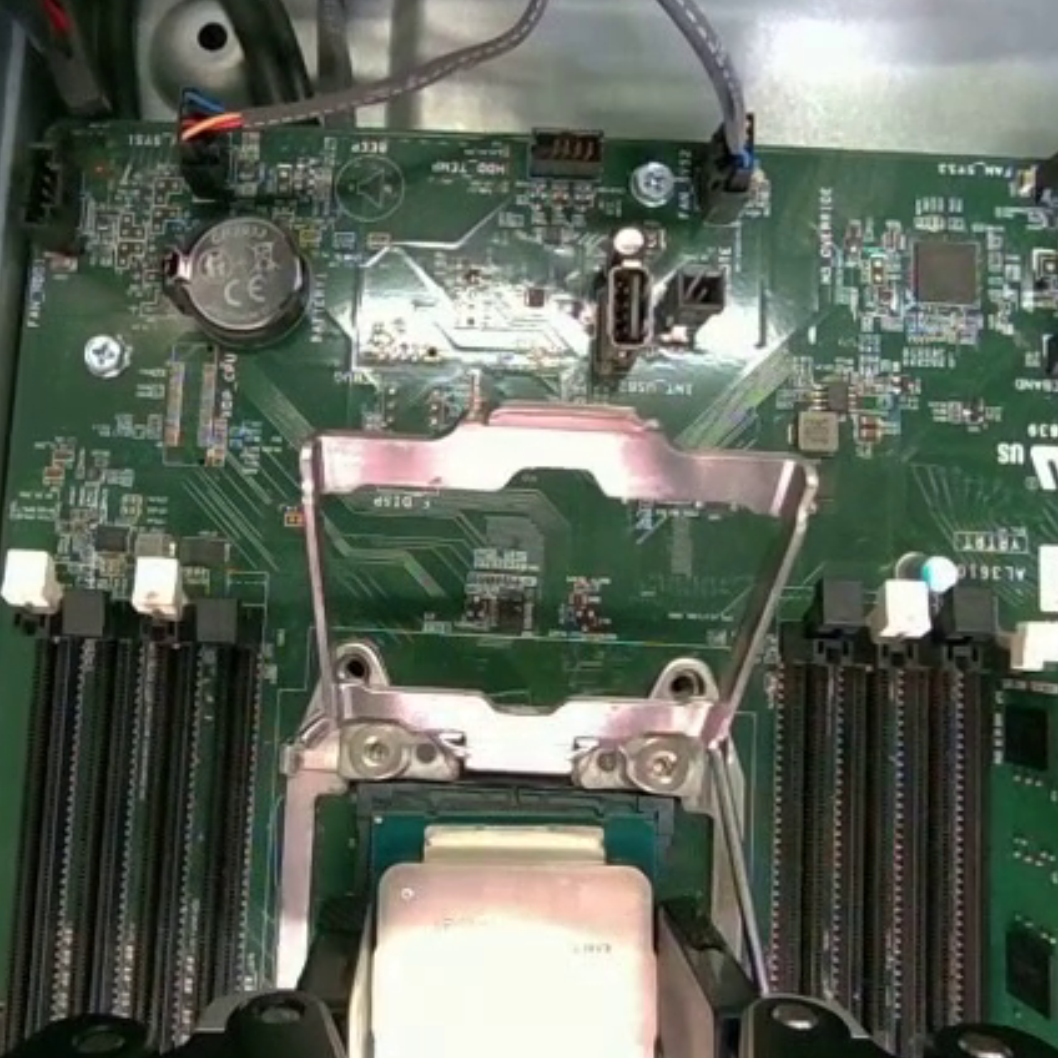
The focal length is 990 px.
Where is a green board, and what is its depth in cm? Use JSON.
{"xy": [897, 288], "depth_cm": 17.3}
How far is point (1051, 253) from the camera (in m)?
0.173
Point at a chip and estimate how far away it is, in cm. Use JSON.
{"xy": [946, 268], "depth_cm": 17.3}
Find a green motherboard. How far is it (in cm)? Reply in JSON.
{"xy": [1001, 370], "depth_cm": 17.1}
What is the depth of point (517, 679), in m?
0.166
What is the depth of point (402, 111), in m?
0.190
